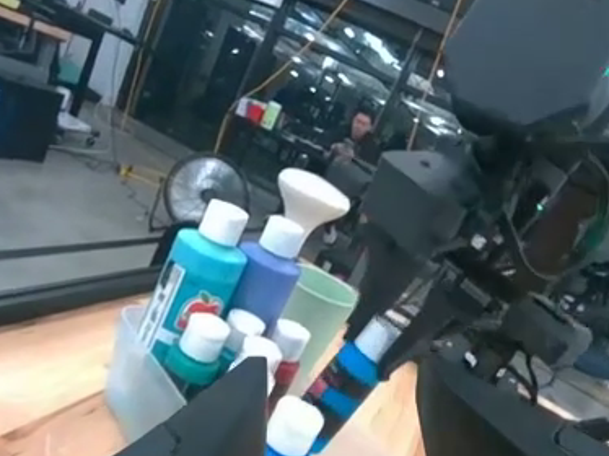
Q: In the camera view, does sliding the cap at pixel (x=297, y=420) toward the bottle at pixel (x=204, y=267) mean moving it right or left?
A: left
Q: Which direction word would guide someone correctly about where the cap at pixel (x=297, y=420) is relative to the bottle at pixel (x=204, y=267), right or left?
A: right
